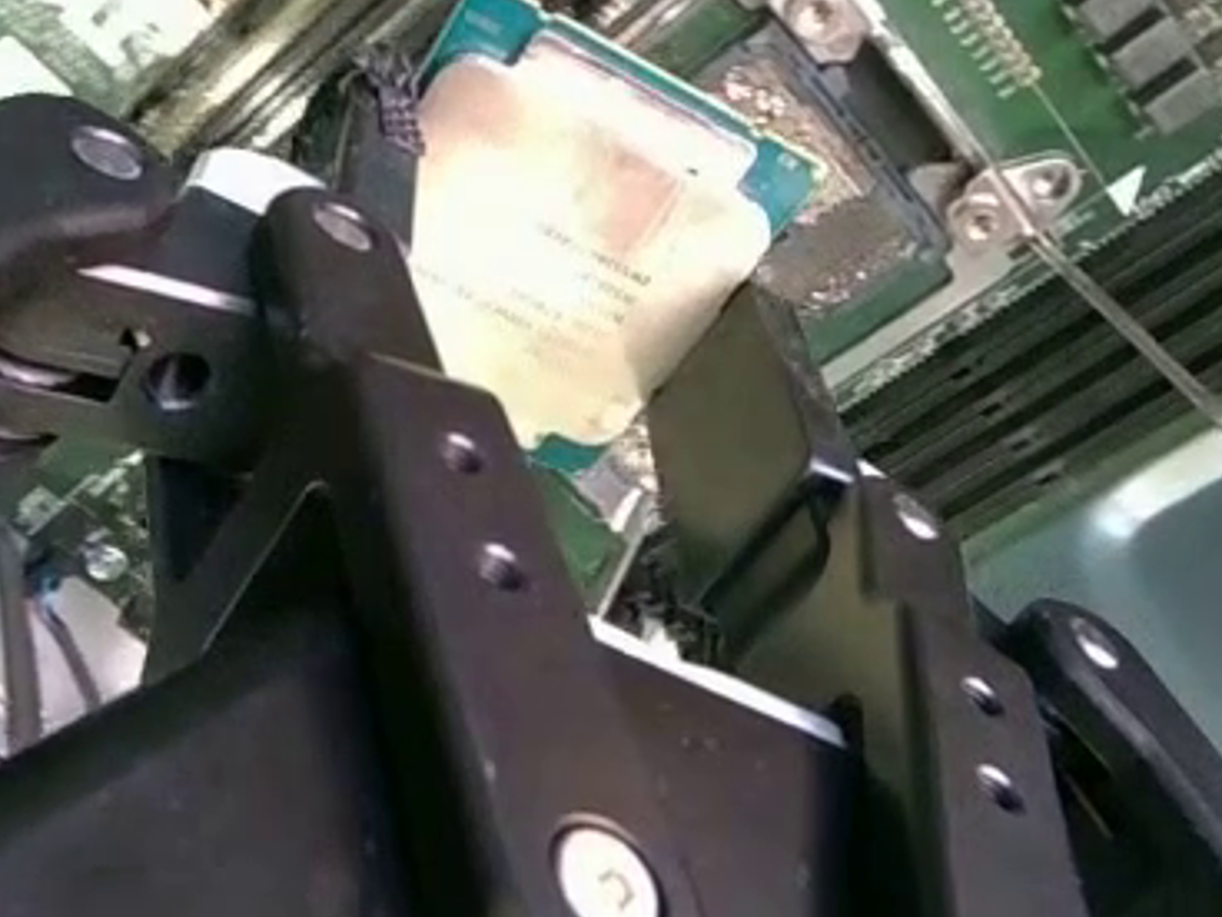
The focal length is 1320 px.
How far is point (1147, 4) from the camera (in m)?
0.191
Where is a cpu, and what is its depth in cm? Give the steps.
Pixel: (596, 230)
Endpoints: (423, 152), (705, 327)
Apparent size = sqrt((705 - 423)**2 + (327 - 152)**2) = 332 px
True size ~ 4.0 cm
Depth = focal length * true size / apparent size = 1320 * 4.0 / 332 = 15.9 cm
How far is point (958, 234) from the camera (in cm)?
21.1
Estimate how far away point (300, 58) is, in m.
0.202
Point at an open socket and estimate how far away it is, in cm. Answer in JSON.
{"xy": [865, 230], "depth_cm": 21.5}
